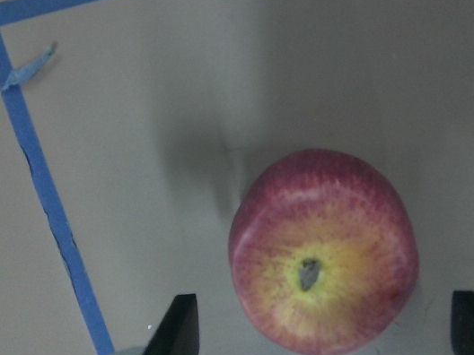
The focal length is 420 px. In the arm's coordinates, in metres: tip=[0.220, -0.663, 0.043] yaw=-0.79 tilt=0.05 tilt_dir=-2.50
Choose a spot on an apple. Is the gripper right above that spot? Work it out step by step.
Apple: at (324, 258)
Spot straight below the gripper: (322, 302)
Gap right in the image ~ 0.001 m
Gap up in the image ~ 0.019 m
Image right, in the arm's axes = (cos(yaw), sin(yaw)) = (cos(-0.79), sin(-0.79)) = (0.704, -0.710)
Image up, in the arm's axes = (-sin(yaw), cos(yaw)) = (0.710, 0.704)
Move = gap right * image right + gap up * image up = 0.001 * (0.704, -0.710) + 0.019 * (0.710, 0.704) = (0.014, 0.013) m
Target = tip + move = (0.220, -0.663) + (0.014, 0.013) = (0.234, -0.650) m
Distance to move = sqrt(0.014**2 + 0.013**2) = 0.019 m
Lined up (within 0.02 m)? 0.019 < 0.02, so yes
